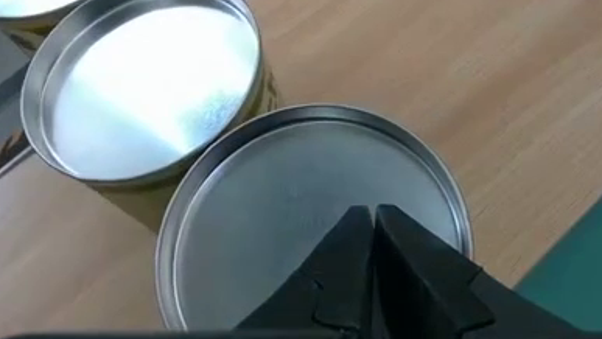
- relative depth pixel (39, 235) wrt pixel (224, 160) (millimetres): 109
- measured depth of pixel (31, 249) (millimetres): 233
- direct distance pixel (95, 285)–pixel (14, 108) (millimetres): 1437
- Euclidean pixel (39, 235)–pixel (224, 160) (millimetres): 151
- farther of pixel (187, 92) and pixel (95, 285): pixel (95, 285)
- camera proximity pixel (14, 108) vs pixel (374, 17): pixel (374, 17)
- pixel (374, 17) → pixel (187, 92) length (millimetres): 147
